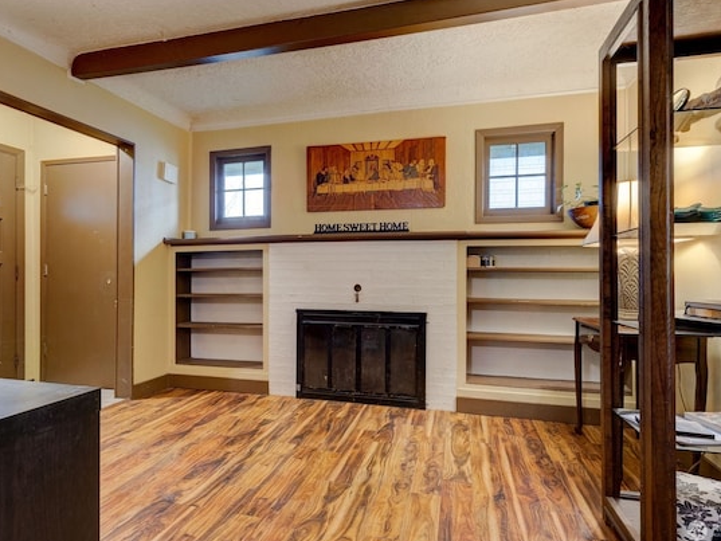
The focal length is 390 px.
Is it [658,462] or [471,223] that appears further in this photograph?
[471,223]

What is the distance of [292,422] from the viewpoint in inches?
112

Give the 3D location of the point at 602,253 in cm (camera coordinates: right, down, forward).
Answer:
(104, -8, 170)

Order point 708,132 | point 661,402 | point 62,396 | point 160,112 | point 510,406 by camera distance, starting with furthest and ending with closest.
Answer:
1. point 160,112
2. point 510,406
3. point 708,132
4. point 661,402
5. point 62,396

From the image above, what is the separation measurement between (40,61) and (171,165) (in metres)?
1.24

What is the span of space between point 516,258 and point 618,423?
1.74m

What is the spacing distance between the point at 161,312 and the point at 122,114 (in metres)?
1.74

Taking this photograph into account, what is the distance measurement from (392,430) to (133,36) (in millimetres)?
3193

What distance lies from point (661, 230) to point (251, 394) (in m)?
3.21

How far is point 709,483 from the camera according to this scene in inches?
60.6

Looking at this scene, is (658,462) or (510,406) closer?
(658,462)

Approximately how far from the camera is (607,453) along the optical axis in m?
1.71

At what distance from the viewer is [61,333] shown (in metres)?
3.57

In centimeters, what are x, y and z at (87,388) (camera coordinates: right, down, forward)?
(-63, 27, 90)

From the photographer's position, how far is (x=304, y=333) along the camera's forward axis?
3.38m

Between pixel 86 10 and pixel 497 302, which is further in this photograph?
pixel 497 302

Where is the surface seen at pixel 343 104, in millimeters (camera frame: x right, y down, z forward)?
(-162, -1523, 3564)

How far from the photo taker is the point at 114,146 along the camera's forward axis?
340cm

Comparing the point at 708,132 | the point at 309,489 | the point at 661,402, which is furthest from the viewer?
the point at 309,489

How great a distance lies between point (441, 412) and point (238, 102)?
3230 millimetres

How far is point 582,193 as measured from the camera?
311 cm

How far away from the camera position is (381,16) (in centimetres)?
224

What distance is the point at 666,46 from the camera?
125 cm
